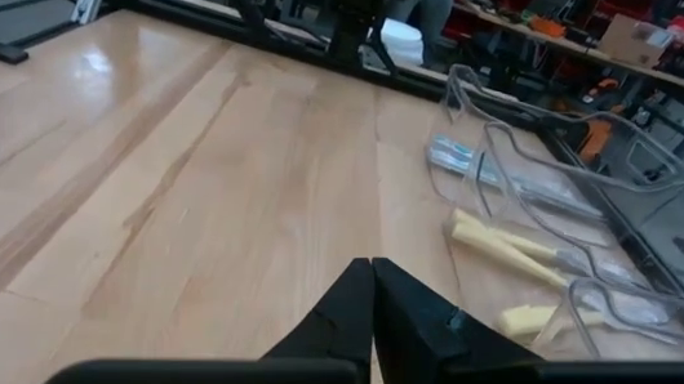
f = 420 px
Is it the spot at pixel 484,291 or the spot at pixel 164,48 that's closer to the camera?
the spot at pixel 484,291

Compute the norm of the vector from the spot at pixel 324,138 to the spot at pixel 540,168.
331 mm

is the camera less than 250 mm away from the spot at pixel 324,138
no

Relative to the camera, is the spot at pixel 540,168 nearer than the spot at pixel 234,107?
no

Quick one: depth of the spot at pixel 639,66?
2784 mm

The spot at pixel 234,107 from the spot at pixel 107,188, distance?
203 mm

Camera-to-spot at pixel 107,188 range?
315 mm

